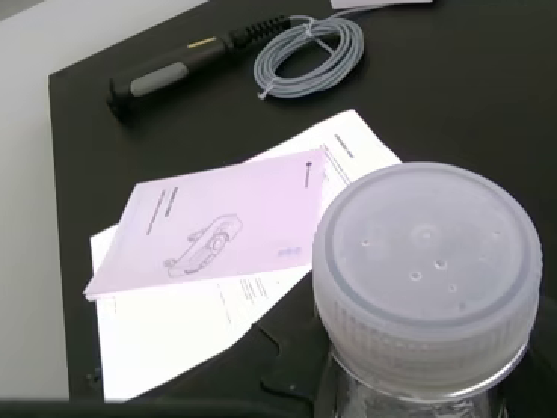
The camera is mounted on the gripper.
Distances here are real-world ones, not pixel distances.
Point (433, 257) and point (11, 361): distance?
1296 millimeters
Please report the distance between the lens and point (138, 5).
980 millimeters
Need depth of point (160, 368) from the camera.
460 millimeters
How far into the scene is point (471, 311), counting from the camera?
71 millimeters
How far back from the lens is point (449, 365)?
72 millimeters
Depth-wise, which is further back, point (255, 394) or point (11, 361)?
point (11, 361)
